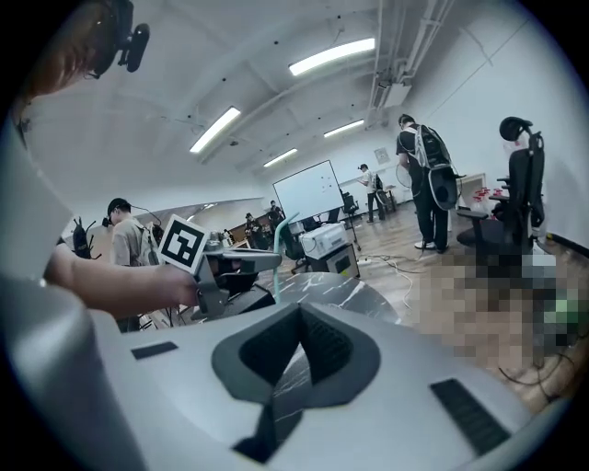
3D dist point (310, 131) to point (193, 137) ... 3.40 m.
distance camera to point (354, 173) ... 4.71 m.
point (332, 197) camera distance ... 2.51 m.
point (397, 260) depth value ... 1.63 m.
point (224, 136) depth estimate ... 2.75 m.
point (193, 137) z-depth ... 2.41 m.
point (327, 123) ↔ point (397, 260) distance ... 4.42 m.
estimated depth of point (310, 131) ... 3.90 m.
